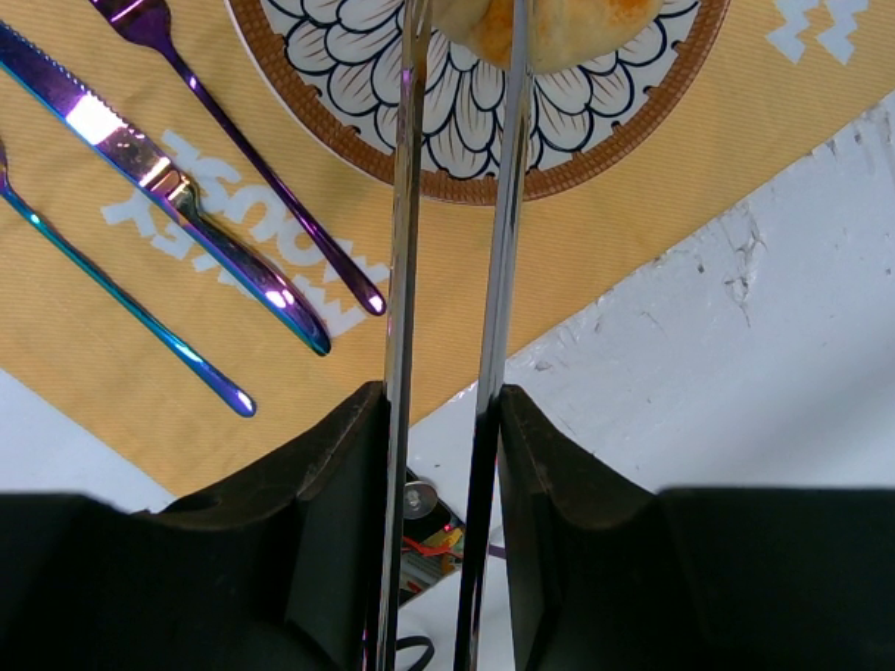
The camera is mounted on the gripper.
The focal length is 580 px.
The gap from the gripper tips to the knife near (164, 186) is around 18.8 cm.
The gap from the gripper tips to the fork near (245, 147) is around 17.3 cm.
